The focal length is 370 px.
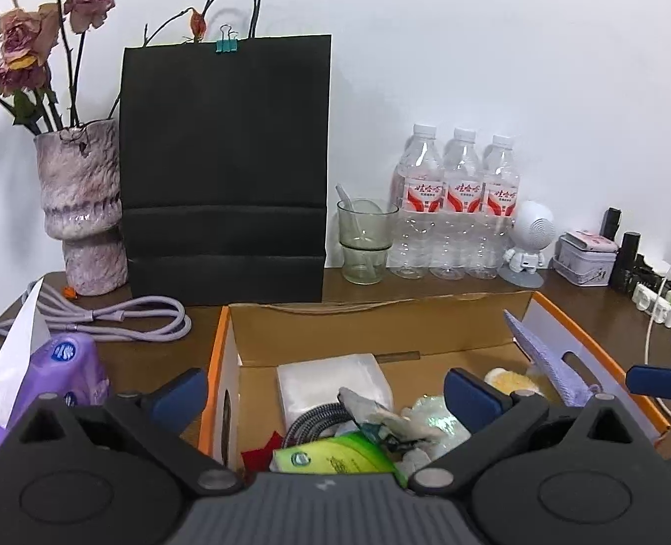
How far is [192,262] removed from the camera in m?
0.43

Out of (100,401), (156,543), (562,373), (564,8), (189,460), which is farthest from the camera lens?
(564,8)

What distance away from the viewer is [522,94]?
0.49 meters

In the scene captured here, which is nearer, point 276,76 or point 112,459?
point 112,459

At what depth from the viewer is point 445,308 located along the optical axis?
0.36m

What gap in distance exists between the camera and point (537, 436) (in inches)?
3.10

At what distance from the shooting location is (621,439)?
0.209 ft

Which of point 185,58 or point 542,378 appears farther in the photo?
point 185,58

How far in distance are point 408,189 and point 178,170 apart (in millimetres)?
301

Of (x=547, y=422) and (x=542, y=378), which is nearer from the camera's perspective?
(x=547, y=422)

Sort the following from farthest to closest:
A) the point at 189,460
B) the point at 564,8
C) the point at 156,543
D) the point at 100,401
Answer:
1. the point at 564,8
2. the point at 100,401
3. the point at 189,460
4. the point at 156,543

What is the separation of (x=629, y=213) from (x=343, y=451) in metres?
0.77

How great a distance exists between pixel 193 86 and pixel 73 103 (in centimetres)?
15.8

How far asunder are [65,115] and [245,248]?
30.2 cm

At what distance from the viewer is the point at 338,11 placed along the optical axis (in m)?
0.42

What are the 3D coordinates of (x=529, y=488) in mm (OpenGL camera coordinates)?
(35, -38, -51)

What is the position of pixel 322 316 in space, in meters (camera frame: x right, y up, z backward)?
(-0.012, -0.041, -0.341)

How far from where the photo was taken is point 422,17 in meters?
0.43

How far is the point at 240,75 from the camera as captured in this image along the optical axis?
36.7cm

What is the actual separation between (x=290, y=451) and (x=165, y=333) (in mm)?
258

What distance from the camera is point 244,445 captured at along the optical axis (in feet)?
0.87

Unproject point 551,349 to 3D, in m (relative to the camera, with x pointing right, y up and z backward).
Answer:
(0.228, -0.079, -0.338)

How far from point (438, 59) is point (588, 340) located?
42.3cm
